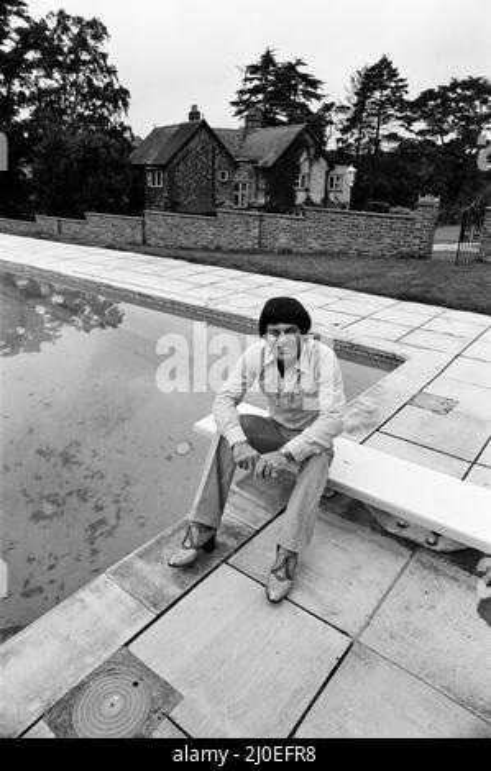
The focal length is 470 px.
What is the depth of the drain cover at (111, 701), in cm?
190.6
